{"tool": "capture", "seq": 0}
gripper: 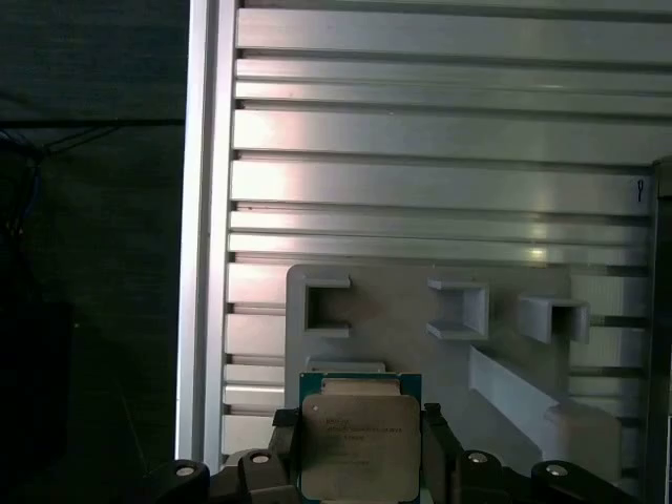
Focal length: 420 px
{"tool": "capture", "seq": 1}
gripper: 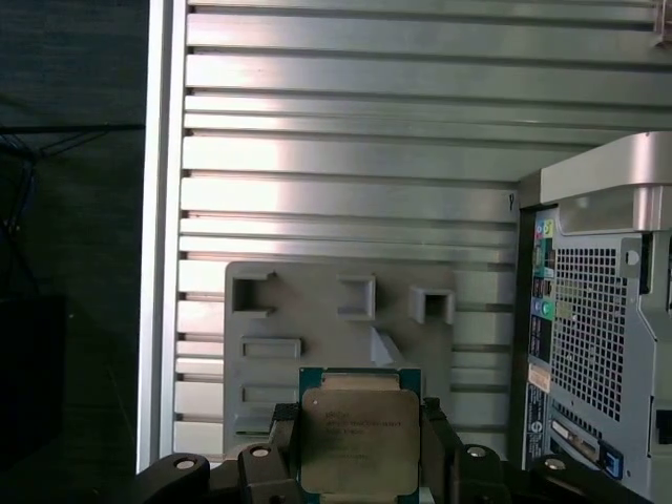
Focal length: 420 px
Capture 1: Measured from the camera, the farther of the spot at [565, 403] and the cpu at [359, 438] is the spot at [565, 403].
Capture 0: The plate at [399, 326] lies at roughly 318 mm from the camera.
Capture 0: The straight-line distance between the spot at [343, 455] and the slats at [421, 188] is 225 mm.
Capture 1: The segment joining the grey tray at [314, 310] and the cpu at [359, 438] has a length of 251 mm.
